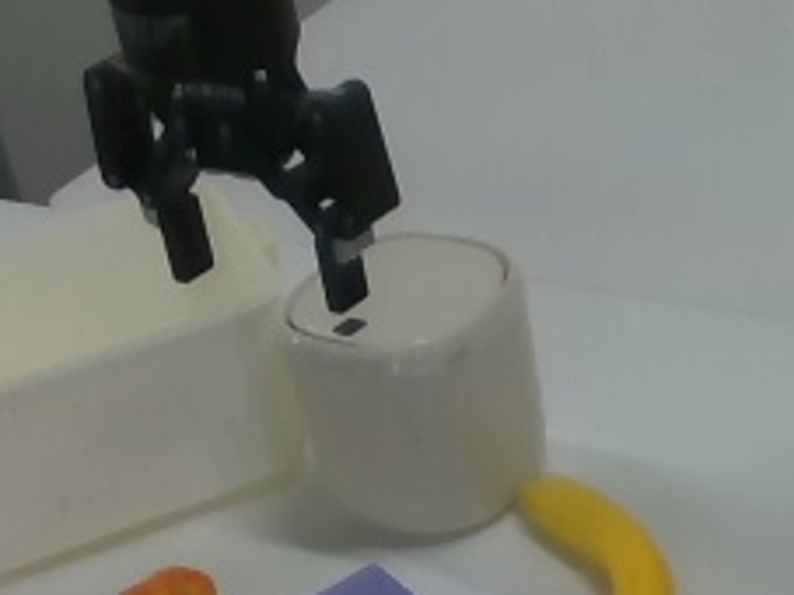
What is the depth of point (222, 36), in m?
0.869
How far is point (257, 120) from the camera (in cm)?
90.0
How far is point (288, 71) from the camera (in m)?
0.896
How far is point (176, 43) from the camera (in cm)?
86.9
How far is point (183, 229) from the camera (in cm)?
97.3
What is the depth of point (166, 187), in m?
0.950
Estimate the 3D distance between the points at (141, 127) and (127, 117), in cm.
1.1
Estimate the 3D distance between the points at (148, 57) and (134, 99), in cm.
7.1
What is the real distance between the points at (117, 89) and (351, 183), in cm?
13.2
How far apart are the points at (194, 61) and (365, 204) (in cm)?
9.1
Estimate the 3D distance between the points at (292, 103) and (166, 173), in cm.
8.1
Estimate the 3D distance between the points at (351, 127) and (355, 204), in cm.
3.2
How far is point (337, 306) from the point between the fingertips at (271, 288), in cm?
5.0
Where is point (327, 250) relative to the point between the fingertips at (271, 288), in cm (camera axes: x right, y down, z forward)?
3.3, -1.4, -4.7
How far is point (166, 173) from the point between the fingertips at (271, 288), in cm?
7.0
